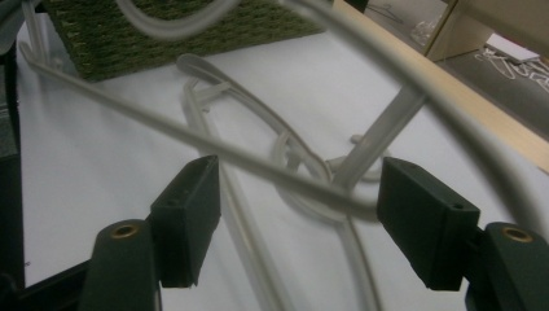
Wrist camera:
farther one between point column 522, row 131 and point column 380, row 297 = point column 522, row 131
nearer item, point column 273, row 44 vs point column 333, row 275 = point column 333, row 275
point column 427, row 17 distance from point column 333, row 275 = 2.53 meters
farther from camera (point column 427, row 17 vs point column 101, row 287) = point column 427, row 17
point column 101, row 287–point column 522, row 131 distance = 0.53 meters
direct distance point column 175, row 39–point column 380, row 297 = 0.37 meters
depth to point column 175, row 39 = 0.36 meters
